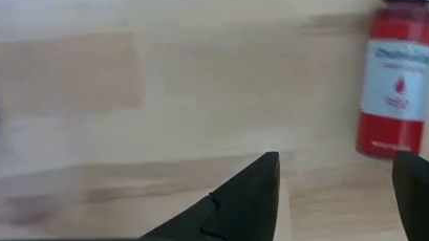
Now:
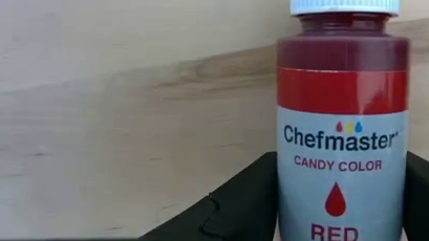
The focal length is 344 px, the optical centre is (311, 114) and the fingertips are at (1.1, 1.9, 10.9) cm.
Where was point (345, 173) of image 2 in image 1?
[406, 72]
